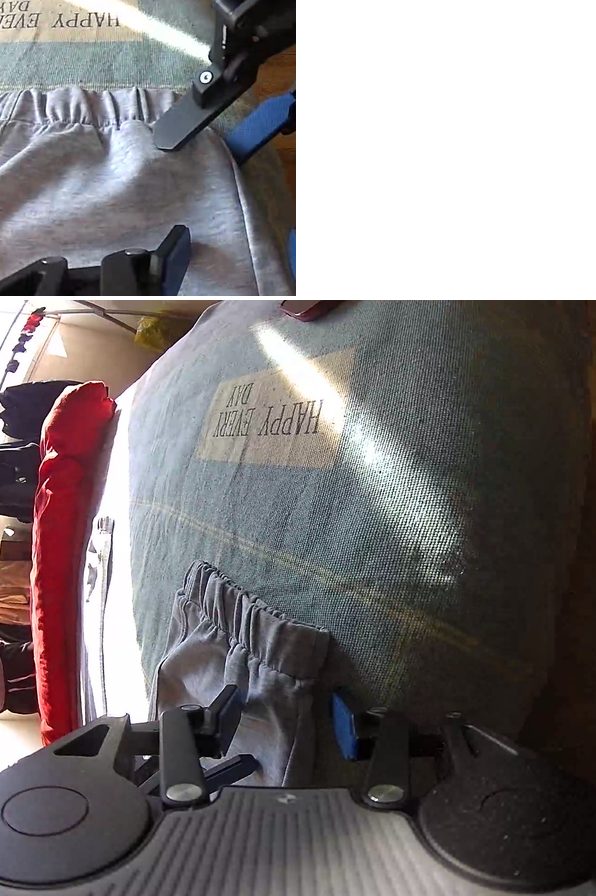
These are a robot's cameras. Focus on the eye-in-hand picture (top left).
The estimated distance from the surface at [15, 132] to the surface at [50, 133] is 0.9 inches.
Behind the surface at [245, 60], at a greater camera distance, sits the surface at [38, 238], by 0.9 inches.
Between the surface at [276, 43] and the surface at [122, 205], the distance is 3.9 inches.
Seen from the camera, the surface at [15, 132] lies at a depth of 8.4 inches.
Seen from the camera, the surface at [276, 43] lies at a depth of 5.6 inches.
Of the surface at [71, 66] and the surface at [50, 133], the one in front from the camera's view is the surface at [50, 133].
